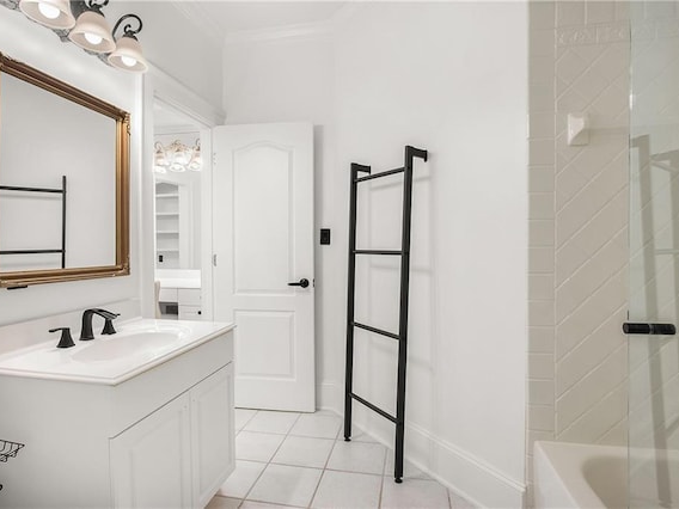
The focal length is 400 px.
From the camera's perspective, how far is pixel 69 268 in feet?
5.47

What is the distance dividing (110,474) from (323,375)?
6.28 feet

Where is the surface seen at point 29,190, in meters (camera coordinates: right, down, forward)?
(-1.17, -0.24, 1.49)

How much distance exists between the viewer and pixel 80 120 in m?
1.72

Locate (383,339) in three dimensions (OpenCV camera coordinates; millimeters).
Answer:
(262, 514, 2418)

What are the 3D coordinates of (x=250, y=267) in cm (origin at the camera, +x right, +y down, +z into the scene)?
(-65, 9, 292)

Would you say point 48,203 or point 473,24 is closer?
point 48,203

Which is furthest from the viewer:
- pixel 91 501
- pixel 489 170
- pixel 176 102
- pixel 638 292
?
pixel 176 102

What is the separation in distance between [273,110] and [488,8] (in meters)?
1.69

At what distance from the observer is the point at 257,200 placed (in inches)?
114

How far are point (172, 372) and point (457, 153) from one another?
1.58 meters

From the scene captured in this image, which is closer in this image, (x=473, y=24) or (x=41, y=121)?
(x=41, y=121)

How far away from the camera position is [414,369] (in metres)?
2.22

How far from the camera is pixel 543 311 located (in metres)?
1.62

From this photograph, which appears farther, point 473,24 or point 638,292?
point 473,24

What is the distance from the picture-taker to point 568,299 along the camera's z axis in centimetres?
160

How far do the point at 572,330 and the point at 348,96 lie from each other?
6.51 ft

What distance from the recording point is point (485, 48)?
1.81 metres

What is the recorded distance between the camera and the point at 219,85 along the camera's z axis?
119 inches

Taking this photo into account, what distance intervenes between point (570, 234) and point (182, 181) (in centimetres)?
381

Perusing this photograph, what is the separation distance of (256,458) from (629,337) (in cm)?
190

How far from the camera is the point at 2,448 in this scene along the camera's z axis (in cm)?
122

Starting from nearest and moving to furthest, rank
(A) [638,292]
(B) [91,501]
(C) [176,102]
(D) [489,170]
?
(B) [91,501], (A) [638,292], (D) [489,170], (C) [176,102]
